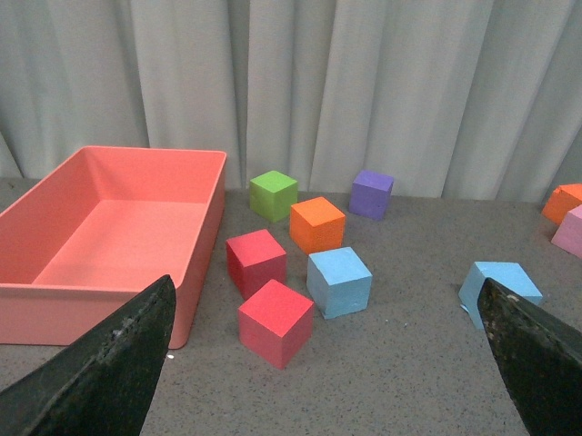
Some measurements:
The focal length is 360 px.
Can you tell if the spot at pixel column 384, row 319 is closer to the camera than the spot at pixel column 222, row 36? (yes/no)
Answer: yes
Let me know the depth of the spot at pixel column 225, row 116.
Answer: 64.9cm or so.
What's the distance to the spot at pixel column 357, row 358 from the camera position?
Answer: Looks like 40.6cm.
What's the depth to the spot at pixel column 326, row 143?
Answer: 66.4cm or so.
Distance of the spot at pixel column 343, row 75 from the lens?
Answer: About 59.3cm.
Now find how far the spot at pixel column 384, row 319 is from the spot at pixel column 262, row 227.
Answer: Roughly 25.6cm.
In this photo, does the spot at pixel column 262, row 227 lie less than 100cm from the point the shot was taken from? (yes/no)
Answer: yes
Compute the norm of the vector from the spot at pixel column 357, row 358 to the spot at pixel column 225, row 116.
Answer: That's roughly 46.1cm.
